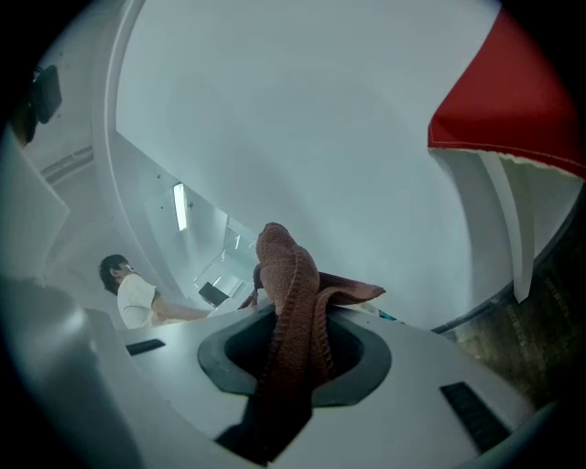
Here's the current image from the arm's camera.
- Locate any cloth with one point.
- <293, 303>
